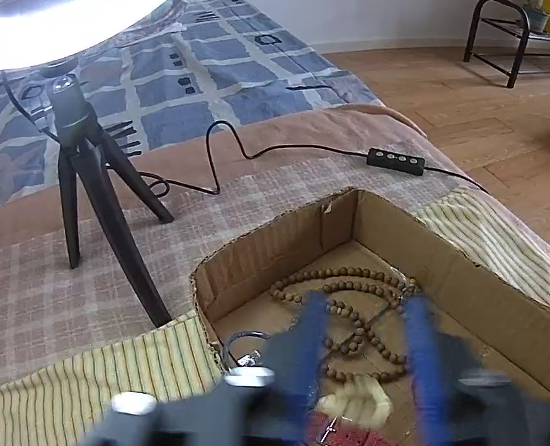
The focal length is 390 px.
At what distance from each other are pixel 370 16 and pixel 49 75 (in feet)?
5.672

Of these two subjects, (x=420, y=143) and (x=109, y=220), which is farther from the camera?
(x=420, y=143)

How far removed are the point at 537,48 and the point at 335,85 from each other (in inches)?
77.02

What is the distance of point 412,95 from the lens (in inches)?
52.05

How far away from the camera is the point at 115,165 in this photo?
0.984ft

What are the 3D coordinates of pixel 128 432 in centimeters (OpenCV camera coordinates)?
(-3.1, 4.0, 6.5)

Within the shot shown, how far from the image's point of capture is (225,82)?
0.677m

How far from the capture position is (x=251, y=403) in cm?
7.2

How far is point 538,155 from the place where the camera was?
1034 mm

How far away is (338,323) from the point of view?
0.286m

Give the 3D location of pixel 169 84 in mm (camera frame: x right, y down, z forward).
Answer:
(-212, -257, 693)

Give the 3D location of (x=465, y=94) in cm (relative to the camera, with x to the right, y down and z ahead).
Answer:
(74.0, -52.0, 135.2)

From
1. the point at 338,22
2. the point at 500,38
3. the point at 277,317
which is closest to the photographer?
the point at 277,317

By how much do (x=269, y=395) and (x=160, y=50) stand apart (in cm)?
93.5

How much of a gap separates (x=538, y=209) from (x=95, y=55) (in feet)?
4.016

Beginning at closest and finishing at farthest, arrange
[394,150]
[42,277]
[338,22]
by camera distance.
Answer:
[42,277] < [394,150] < [338,22]

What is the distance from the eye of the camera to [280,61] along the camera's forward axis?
75.9cm

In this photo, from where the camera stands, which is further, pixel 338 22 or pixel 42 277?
pixel 338 22

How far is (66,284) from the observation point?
338 millimetres

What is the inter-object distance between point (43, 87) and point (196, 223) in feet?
2.158

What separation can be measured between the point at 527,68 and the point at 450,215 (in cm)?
184.5

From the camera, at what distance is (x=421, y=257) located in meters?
0.291

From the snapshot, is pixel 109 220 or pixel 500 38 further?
pixel 500 38
